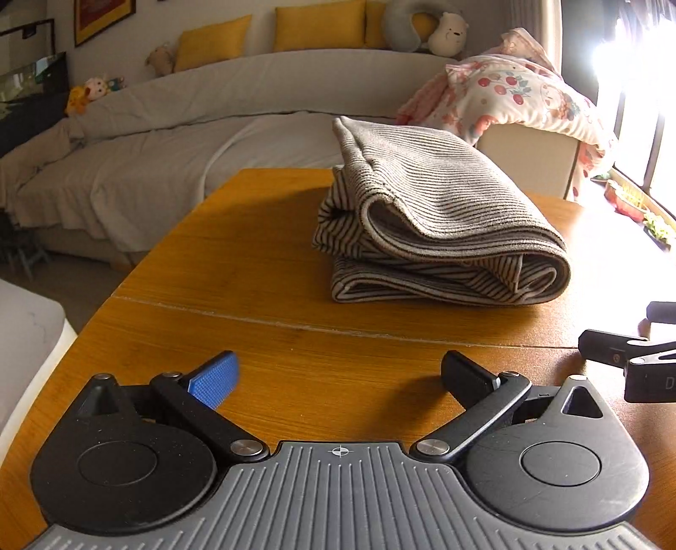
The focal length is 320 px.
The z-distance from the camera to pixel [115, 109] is 48.5 inches.
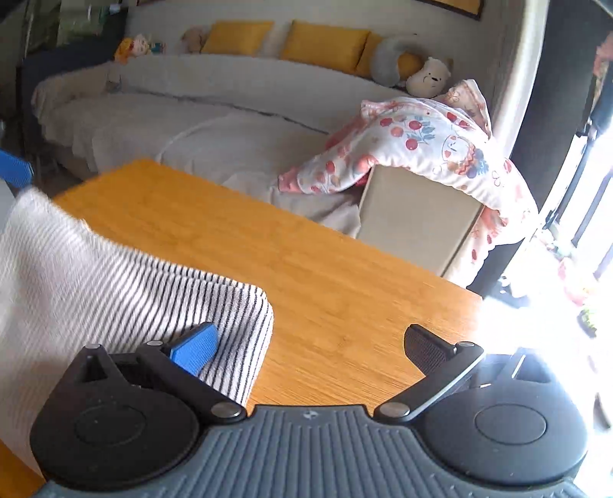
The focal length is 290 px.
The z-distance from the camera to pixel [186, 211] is 13.1 inches.
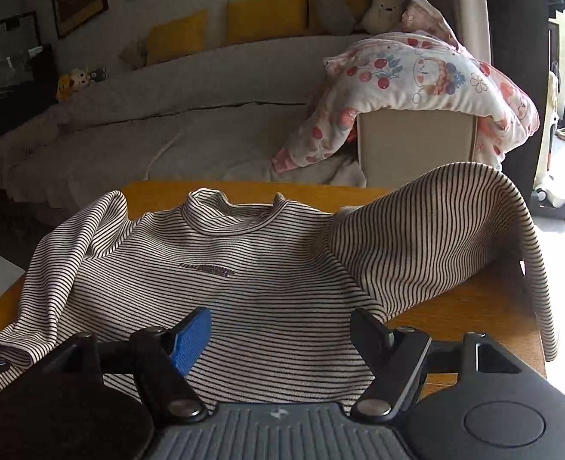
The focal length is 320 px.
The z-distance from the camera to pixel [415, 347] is 3.2 inches.
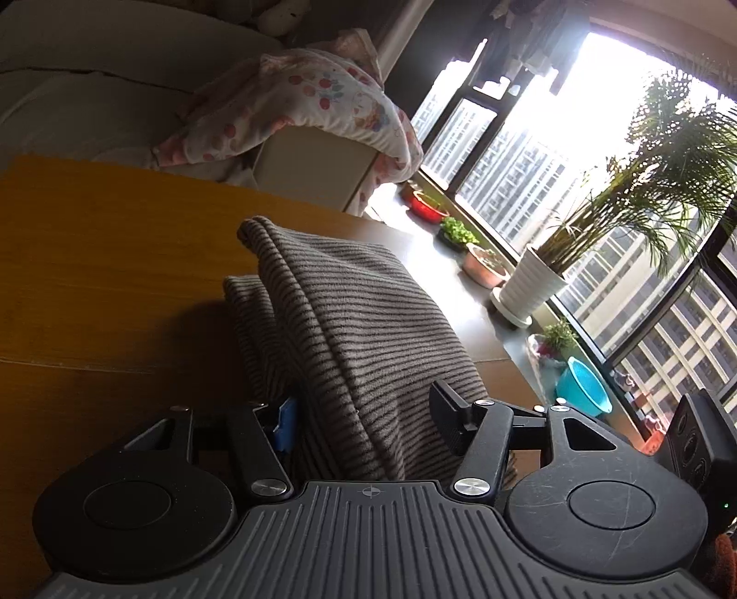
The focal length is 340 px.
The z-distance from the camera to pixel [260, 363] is 7.4 inches.
